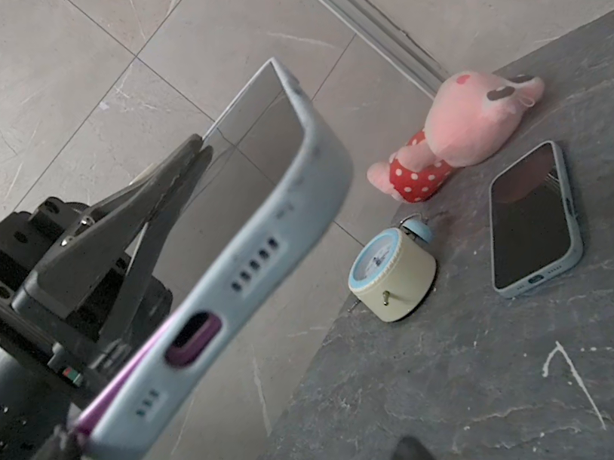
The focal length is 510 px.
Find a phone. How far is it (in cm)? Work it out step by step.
Pixel: (530, 194)
Edge pixels: (490, 227), (576, 209)
Size in the image = √((576 - 490)² + (227 - 209)²) = 88 px
Physical size ≈ 7.6 cm
Depth = focal length × physical size / size in the image = 510 × 7.6 / 88 = 44.0 cm
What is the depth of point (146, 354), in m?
0.09
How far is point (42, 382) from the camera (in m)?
0.20
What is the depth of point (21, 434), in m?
0.21
